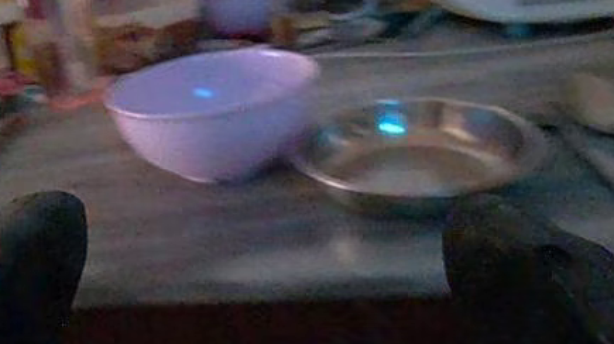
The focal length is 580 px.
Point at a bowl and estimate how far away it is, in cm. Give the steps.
Pixel: (206, 117)
Edges: (119, 128), (308, 107)
Apparent size = sqrt((308 - 119)**2 + (128 - 107)**2) = 190 px
True size ~ 12.0 cm
Depth = focal length * true size / apparent size = 580 * 12.0 / 190 = 36.6 cm
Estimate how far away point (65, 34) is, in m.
0.589
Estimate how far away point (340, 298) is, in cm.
29.5
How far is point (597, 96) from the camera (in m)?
0.384
